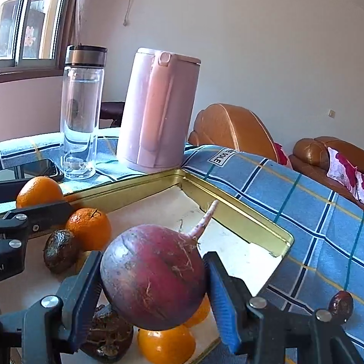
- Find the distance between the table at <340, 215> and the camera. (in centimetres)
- The camera is 34.8 centimetres from the table at <340, 215>.
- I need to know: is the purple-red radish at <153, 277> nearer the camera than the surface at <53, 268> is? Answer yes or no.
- yes
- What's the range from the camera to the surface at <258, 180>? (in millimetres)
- Estimated at 422 millimetres.
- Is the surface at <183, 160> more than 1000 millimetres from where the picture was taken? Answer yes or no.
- no
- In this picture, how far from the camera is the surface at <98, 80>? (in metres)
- I'd say 0.316 metres.
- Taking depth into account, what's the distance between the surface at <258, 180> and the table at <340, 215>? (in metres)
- They're about 0.173 metres apart.
